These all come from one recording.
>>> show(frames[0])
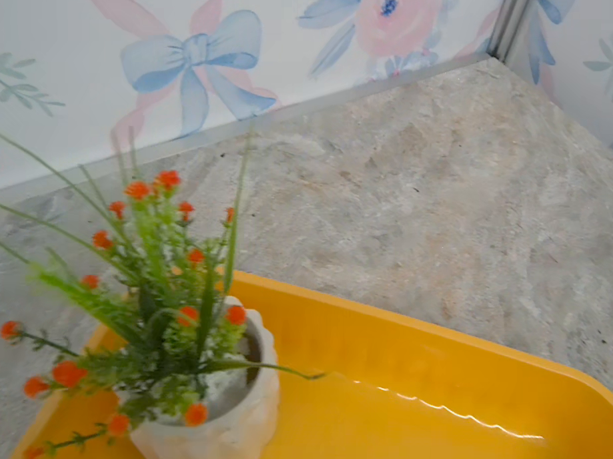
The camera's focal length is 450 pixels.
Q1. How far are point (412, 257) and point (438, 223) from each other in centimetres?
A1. 5.5

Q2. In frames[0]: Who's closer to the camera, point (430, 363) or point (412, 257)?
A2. point (430, 363)

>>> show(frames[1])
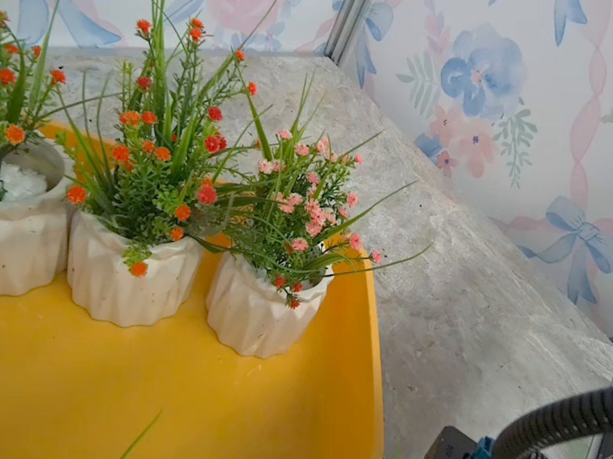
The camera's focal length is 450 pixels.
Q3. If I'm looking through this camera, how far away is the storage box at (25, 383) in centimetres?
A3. 32.2

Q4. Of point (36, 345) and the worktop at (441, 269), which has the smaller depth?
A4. point (36, 345)

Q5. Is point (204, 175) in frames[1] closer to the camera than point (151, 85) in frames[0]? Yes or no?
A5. yes

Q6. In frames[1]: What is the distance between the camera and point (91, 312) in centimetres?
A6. 36.0

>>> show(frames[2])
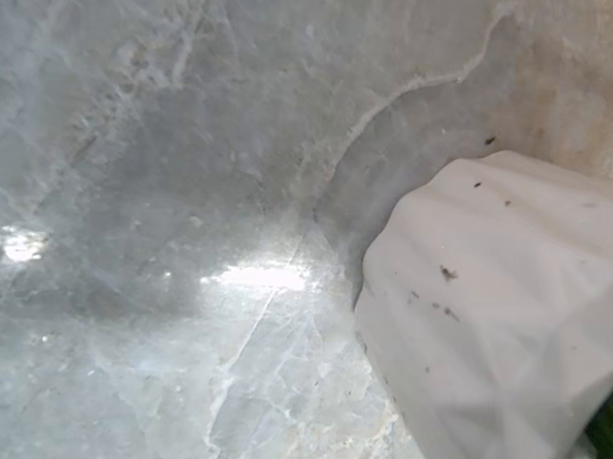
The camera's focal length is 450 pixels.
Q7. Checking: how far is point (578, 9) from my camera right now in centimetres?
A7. 12.7

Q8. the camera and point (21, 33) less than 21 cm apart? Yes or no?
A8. yes

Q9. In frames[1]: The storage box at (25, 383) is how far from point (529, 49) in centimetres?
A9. 71.8

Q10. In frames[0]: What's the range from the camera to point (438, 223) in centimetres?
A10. 45.0

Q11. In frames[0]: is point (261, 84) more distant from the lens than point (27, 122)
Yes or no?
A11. yes

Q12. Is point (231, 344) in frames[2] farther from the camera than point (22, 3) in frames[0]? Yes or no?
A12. no

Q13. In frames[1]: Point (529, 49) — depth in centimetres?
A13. 65.3

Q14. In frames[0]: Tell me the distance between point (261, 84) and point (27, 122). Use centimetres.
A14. 22.5

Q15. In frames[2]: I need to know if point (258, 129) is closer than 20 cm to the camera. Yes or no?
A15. yes

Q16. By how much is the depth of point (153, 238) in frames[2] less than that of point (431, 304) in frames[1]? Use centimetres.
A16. 39.1

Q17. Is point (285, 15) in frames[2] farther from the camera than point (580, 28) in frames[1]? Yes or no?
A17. no

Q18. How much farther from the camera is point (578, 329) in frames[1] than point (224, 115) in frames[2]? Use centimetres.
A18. 47.9

